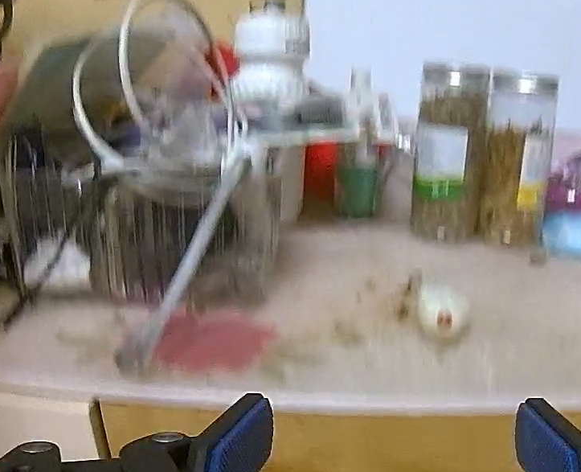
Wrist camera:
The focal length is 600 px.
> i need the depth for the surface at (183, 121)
0.422 metres
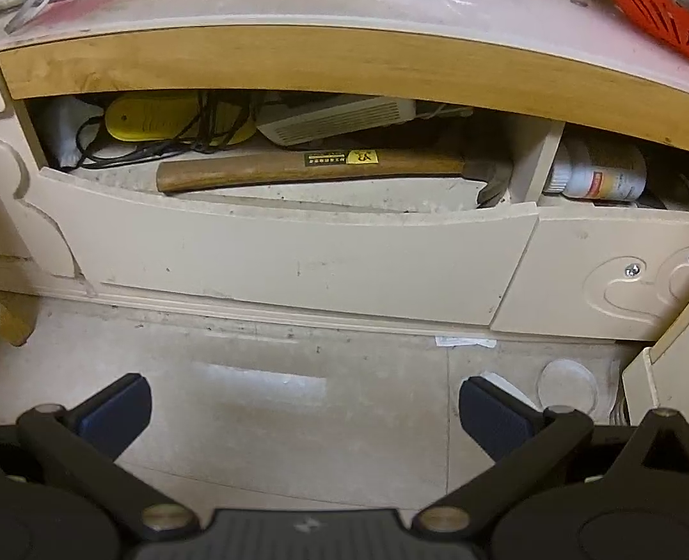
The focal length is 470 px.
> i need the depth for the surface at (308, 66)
0.291 metres
